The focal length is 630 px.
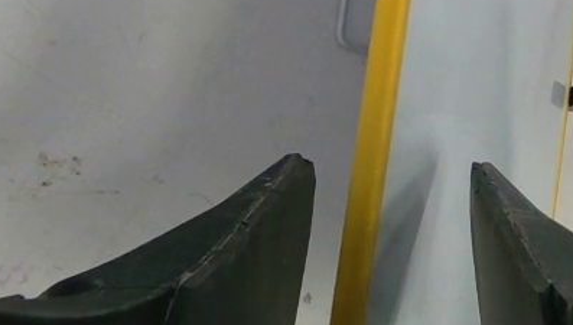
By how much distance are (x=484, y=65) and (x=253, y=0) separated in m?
0.142

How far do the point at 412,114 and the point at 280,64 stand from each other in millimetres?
173

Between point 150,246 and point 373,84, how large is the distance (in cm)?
5.1

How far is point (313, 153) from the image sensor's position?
12.19 inches

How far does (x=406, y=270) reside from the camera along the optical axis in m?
0.143

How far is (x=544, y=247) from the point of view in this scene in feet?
0.284

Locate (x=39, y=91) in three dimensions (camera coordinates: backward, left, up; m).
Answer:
(-0.254, 0.091, 0.027)

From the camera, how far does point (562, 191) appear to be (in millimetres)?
398

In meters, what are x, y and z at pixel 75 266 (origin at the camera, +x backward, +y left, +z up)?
(-0.265, 0.079, -0.039)

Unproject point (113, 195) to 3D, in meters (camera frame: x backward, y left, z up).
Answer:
(-0.269, 0.067, -0.012)

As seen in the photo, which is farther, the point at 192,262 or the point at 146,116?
the point at 146,116

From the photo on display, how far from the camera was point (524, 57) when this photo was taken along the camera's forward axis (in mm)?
223

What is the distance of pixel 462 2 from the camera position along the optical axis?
151 millimetres

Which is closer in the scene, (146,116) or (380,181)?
(380,181)

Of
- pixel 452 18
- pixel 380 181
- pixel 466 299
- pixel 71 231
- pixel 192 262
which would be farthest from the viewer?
pixel 71 231

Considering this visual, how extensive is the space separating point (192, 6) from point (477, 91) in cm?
14.8

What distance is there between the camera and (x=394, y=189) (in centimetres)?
12.8

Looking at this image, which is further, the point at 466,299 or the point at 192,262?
the point at 466,299

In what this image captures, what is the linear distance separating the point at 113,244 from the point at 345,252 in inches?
6.56

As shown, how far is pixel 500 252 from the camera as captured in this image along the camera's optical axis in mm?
94

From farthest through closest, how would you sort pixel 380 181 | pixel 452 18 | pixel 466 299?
pixel 466 299 → pixel 452 18 → pixel 380 181

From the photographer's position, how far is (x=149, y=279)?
83 mm
